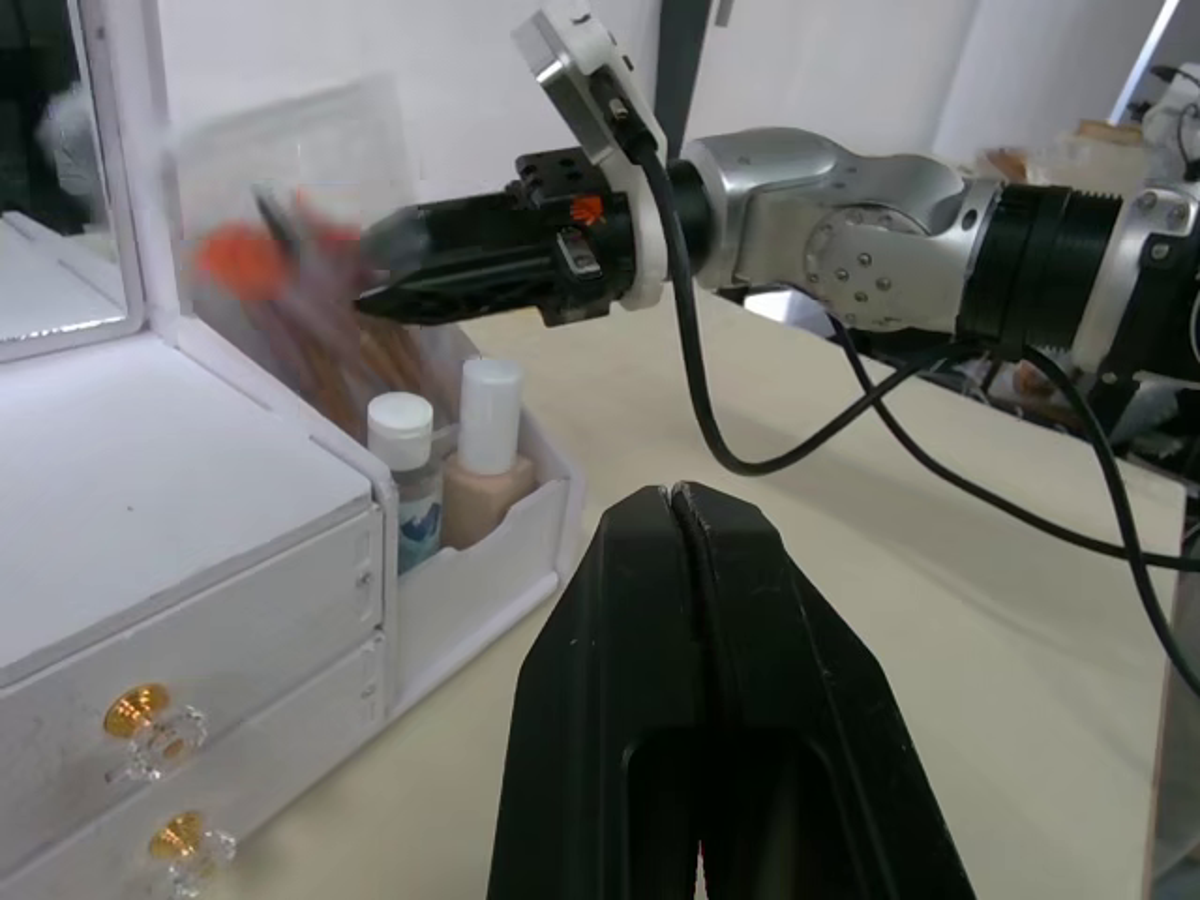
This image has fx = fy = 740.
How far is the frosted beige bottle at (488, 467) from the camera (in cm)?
31.0
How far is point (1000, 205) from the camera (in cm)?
26.4
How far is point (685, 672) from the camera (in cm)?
6.2
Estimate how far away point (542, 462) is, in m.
0.333
